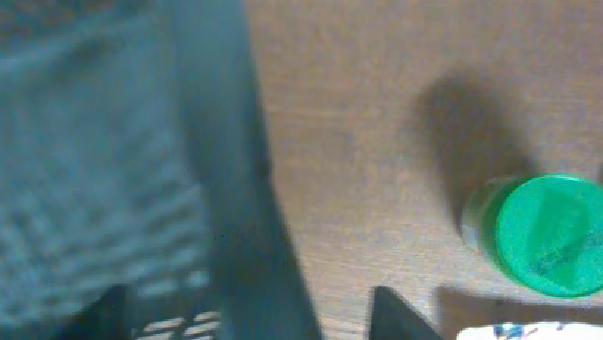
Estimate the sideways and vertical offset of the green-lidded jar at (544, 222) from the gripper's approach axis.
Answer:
You'd move 15.5 cm right and 7.7 cm down.
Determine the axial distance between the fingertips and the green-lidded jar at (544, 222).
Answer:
Roughly 13.9 cm.
